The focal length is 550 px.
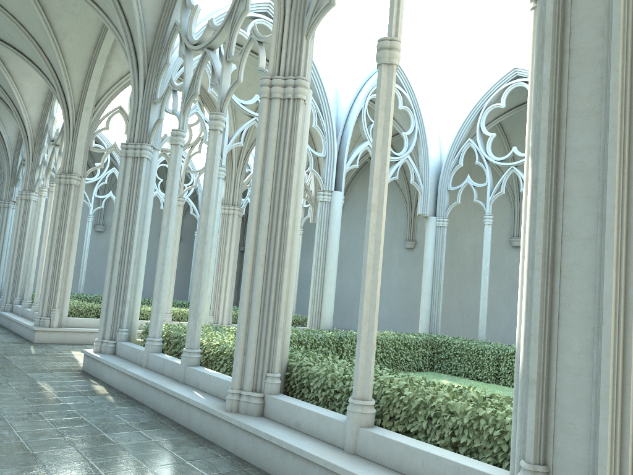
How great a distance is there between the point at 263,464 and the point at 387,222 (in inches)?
706

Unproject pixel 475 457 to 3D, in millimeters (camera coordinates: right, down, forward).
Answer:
(1235, 1705, 4253)

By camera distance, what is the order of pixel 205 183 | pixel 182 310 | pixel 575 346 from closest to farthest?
pixel 575 346
pixel 205 183
pixel 182 310

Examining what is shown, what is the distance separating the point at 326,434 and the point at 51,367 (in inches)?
262

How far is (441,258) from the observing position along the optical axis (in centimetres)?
1486

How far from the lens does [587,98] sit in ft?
10.8

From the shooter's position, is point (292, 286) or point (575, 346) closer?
point (575, 346)

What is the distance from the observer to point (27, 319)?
14.6m

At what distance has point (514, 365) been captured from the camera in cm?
1160

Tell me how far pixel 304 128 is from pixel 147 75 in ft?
16.0

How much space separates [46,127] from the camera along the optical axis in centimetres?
1678

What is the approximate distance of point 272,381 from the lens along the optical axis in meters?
5.79

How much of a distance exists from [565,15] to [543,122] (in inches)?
28.0

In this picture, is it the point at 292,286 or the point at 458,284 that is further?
the point at 458,284

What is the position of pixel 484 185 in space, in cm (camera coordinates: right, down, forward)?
(434, -133, 1411)

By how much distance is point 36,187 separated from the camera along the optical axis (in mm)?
16958

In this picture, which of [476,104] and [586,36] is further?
[476,104]

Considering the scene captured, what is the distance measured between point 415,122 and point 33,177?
11.8 metres

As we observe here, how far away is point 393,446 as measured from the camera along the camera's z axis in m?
4.32

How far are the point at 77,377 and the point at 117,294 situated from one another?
1.50 metres

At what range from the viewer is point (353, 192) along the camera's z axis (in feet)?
80.1

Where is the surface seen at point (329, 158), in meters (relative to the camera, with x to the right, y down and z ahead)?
(0.29, -1.83, 12.65)

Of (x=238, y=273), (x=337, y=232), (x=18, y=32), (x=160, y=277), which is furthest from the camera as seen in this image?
(x=238, y=273)
